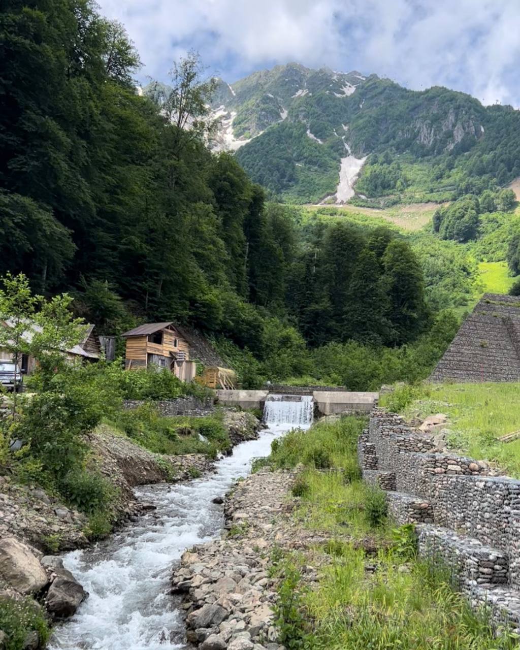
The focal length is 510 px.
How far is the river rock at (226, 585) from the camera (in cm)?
874.2
